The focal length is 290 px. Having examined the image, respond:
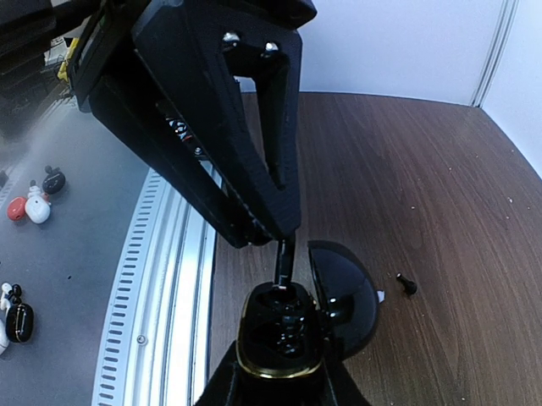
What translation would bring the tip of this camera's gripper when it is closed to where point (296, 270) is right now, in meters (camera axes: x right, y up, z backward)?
(0.024, -0.028, -0.244)

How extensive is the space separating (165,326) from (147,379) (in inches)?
2.55

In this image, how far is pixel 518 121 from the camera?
1.806 ft

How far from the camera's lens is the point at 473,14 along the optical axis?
51.2cm

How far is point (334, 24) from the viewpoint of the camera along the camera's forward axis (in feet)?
1.852

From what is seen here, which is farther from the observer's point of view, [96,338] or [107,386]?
[96,338]

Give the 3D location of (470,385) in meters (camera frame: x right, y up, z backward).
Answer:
(0.223, -0.210, -0.227)

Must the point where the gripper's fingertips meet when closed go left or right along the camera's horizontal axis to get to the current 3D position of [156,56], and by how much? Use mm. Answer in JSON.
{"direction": "left", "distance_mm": 32}

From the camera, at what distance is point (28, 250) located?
0.329 meters

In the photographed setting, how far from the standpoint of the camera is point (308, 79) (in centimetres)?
66.8

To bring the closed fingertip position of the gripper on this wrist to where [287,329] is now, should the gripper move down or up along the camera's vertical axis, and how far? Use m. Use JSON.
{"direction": "up", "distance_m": 0.018}

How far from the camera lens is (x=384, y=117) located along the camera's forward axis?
22.69 inches

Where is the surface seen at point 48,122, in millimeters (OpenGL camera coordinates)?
(-609, 213, -586)

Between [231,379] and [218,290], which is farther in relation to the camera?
[218,290]

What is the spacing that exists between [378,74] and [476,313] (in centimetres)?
59.9

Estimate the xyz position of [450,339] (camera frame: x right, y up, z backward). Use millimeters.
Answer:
(208, -164, -268)

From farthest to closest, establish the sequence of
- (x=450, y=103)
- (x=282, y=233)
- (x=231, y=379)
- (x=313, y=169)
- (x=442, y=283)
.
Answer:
(x=450, y=103) > (x=313, y=169) > (x=442, y=283) > (x=282, y=233) > (x=231, y=379)

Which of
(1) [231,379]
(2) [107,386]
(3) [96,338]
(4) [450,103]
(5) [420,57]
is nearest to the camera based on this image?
(1) [231,379]

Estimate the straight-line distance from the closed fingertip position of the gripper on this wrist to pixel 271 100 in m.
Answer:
0.092

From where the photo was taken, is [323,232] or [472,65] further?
[472,65]

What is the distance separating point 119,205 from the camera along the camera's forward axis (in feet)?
1.298

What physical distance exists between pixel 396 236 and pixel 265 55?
343 millimetres

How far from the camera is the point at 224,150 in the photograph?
0.076 m

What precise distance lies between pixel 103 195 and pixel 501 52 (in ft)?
3.323

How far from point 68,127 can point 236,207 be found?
0.693 metres

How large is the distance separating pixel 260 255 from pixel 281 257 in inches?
10.12

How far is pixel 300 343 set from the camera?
0.235 ft
